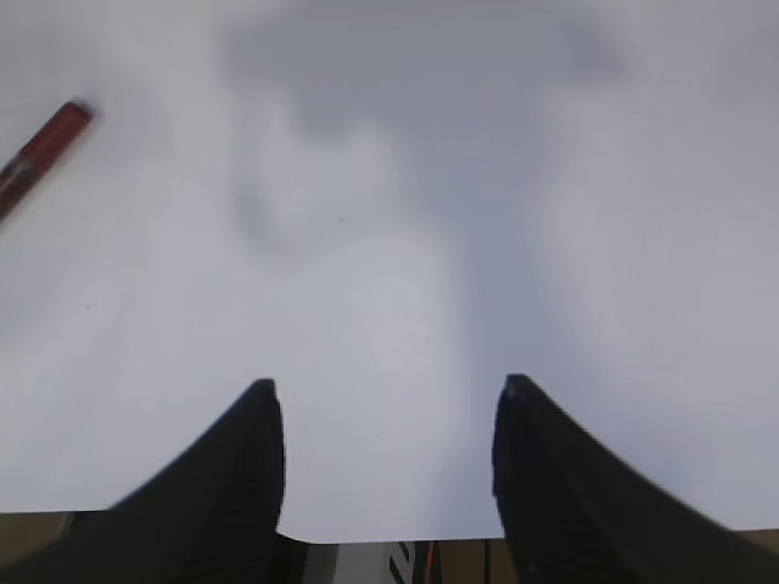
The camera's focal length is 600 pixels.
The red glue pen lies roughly 9.1 in from the fingertips.
